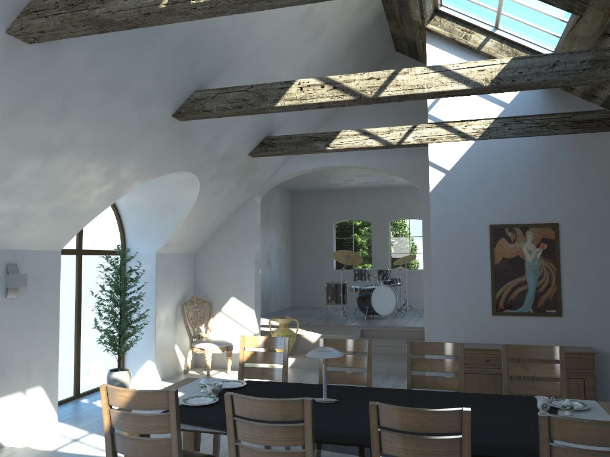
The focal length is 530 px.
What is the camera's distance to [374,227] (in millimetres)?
12965

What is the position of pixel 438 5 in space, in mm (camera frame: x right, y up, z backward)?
(1569, 2624, -6197)

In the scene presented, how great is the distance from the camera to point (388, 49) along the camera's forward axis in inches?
299

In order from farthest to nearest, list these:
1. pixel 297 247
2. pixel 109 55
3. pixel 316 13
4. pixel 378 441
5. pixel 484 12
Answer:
pixel 297 247, pixel 484 12, pixel 316 13, pixel 109 55, pixel 378 441

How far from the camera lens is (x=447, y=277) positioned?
6238 mm

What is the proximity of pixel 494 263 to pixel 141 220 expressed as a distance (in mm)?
4688

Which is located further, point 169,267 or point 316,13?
point 169,267

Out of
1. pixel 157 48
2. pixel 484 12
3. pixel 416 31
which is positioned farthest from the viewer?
pixel 416 31

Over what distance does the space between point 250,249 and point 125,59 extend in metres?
4.52

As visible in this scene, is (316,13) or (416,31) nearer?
(316,13)

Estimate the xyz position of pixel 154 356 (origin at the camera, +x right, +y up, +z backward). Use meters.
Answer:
(-2.09, -1.78, -7.34)

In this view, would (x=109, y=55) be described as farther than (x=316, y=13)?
No

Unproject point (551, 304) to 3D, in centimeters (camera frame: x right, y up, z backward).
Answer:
(276, -85, -591)

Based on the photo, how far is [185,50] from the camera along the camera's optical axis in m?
4.55

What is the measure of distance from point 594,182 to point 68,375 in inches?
258

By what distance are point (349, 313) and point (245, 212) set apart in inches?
170

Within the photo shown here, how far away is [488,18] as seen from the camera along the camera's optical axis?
599 centimetres

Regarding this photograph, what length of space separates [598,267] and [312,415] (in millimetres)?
4555

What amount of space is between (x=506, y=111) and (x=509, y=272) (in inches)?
73.9

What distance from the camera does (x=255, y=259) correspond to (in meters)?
8.33

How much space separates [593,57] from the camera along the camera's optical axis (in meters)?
4.14

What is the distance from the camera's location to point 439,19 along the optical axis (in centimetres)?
633

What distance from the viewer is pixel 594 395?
17.9 feet
